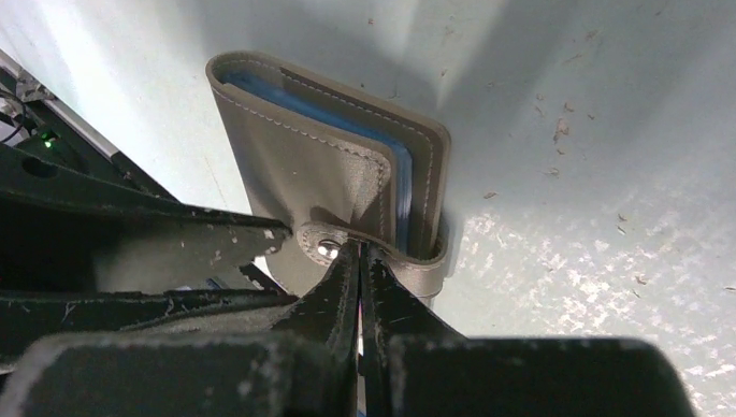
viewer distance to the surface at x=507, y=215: 121 mm
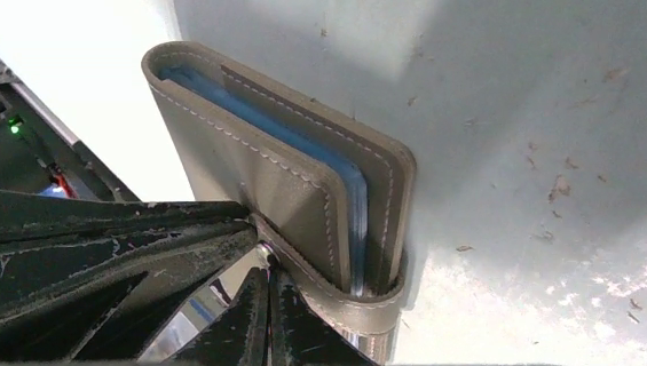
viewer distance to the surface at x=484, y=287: 109 mm
